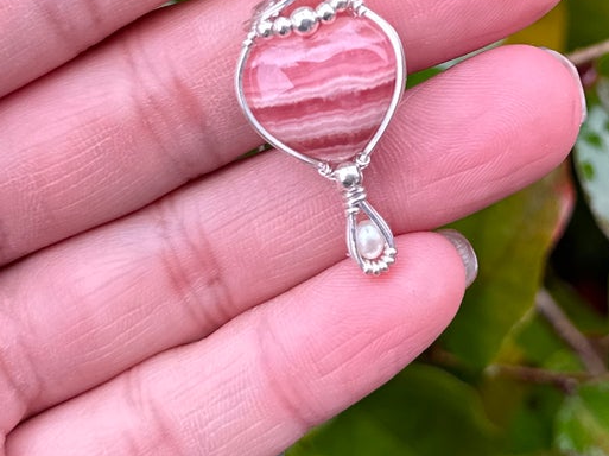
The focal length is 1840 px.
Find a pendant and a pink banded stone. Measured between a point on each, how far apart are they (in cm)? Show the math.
Pendant: at (310, 51), depth ~ 20.2 cm
Pink banded stone: at (322, 88), depth ~ 20.2 cm
Difference in the image plane ~ 0.4 cm
Depth difference = 20.2 - 20.2 = 0.0 cm
Total distance = sqrt(difference in the image plane**2 + depth difference**2) = sqrt(0.4**2 + 0.0**2) = 0.4 cm
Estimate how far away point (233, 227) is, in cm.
21.2
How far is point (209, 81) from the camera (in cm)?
21.1
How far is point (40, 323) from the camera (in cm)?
20.6
